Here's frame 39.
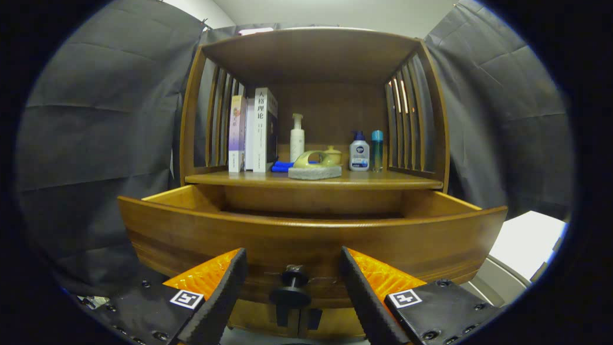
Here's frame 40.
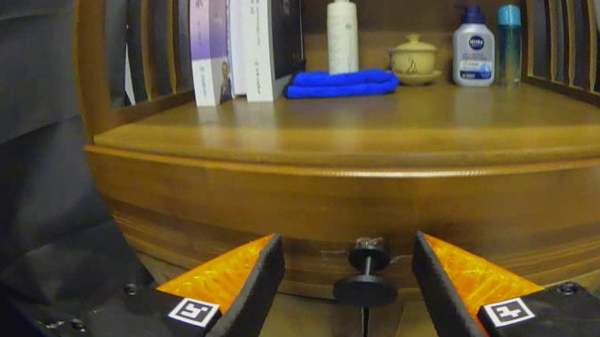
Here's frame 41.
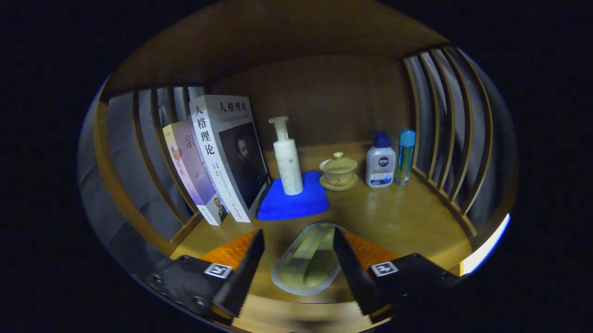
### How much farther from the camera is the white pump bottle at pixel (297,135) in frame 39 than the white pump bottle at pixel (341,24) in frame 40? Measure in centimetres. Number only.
23.0

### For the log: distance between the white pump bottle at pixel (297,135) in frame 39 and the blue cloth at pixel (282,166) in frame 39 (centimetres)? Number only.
12.5

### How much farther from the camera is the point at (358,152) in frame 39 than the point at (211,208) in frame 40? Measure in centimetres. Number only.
38.3

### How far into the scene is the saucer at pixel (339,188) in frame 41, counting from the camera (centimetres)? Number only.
30.9

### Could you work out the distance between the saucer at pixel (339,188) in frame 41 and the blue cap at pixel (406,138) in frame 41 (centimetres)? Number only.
18.6

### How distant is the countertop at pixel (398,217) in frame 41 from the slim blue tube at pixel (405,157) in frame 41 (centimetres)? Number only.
14.5

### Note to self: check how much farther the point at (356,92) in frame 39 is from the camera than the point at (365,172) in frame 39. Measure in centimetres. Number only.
11.8

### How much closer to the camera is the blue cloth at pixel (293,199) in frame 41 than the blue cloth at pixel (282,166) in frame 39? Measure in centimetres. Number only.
22.4

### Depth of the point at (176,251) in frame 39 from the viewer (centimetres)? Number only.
16.1

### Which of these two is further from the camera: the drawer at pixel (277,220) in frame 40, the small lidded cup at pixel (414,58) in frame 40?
small lidded cup

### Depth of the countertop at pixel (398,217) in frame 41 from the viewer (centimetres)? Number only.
21.2

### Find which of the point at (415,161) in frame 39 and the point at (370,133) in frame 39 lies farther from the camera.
point at (370,133) in frame 39

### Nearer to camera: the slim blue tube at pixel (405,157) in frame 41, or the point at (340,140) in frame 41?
slim blue tube at pixel (405,157) in frame 41

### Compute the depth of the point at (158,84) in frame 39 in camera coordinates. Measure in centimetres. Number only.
72.0

